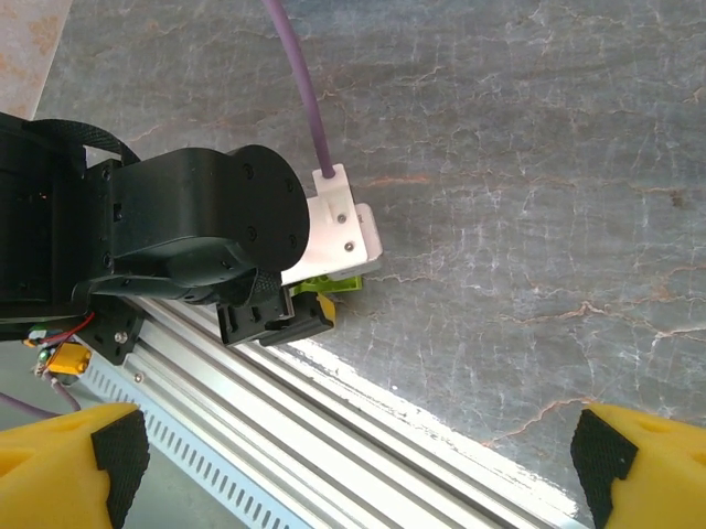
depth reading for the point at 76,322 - 48 centimetres
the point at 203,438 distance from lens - 43 centimetres
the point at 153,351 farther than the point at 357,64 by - 7 centimetres
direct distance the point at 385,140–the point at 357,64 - 8 centimetres
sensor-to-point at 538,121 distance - 33 centimetres
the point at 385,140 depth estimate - 38 centimetres
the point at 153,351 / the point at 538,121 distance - 44 centimetres
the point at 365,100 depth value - 39 centimetres
